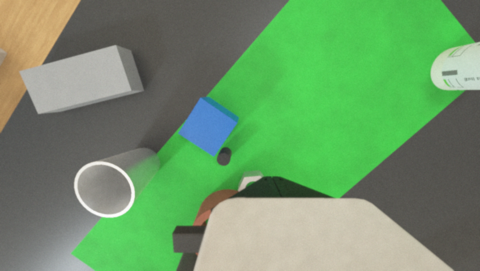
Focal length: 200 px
Where does the cube at pixel (209, 125) lie vertically with respect to the gripper's line of approach, according to the wrist camera? (in centimetres) 2.5 cm up.
In this picture, how far from the camera is the cup? (in centimetres) 25.3 cm.
Should the TCP slide left or right to align with the cap? Left.
how should the end effector move to reach the block at pixel (82, 79), relative to itself
(in centimetres) 21.6 cm left, 7.9 cm up, 12.7 cm forward.
Fingertips to pixel (213, 152), what's the distance? (in centimetres) 12.1 cm.
